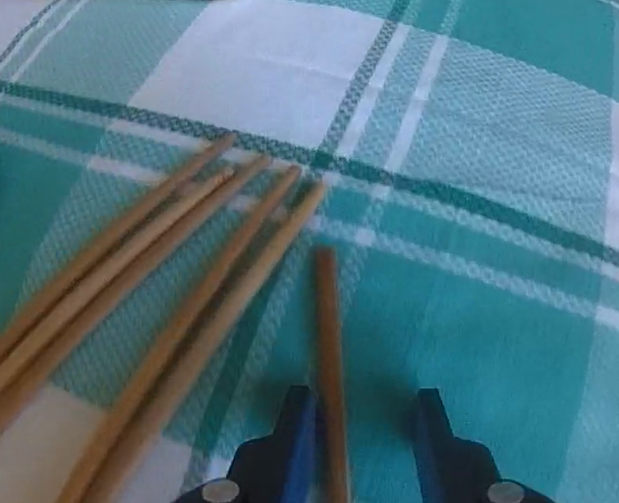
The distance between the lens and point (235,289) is 14 cm.
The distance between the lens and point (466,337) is 13 cm.
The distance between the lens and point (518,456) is 12 cm.
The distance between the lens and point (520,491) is 7 cm.
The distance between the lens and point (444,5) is 19 cm.
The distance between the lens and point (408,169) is 15 cm.
